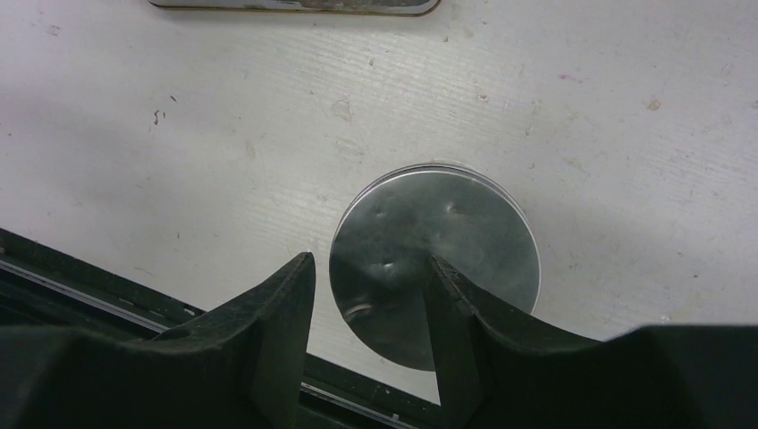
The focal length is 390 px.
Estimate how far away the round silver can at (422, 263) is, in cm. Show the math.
Physical size ~ 8.0 cm
Edges: (341, 312), (519, 207)
Apparent size = sqrt((519 - 341)**2 + (312 - 207)**2) = 207 px
Distance from the camera = focal length * physical size / apparent size = 390 * 8.0 / 207 = 15.1 cm
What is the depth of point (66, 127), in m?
0.24
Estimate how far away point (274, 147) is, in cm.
22.1
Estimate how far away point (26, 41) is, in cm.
23.7
